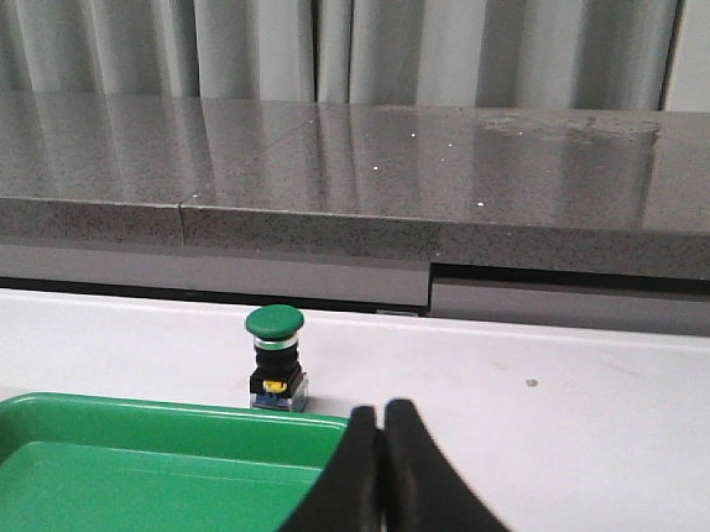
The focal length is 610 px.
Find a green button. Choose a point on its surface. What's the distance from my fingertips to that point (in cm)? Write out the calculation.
Where the fingertips would meet: at (392, 449), depth ≈ 11.7 cm
Green button: at (272, 322), depth ≈ 39.3 cm
Ahead = object depth - fingertip depth = 39.3 - 11.7 = 27.6 cm
Right of the fingertips ≈ -7.0 cm
Down from the fingertips ≈ -0.6 cm
Straight-line distance = sqrt(ahead^2 + right^2 + down^2) = sqrt(27.6^2 + (-7.0)^2 + (-0.6)^2) = 28.5 cm
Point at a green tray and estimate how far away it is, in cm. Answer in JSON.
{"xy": [115, 495], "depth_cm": 35.6}
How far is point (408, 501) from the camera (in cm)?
7.9
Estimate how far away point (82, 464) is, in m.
0.379
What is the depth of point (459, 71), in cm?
92.1
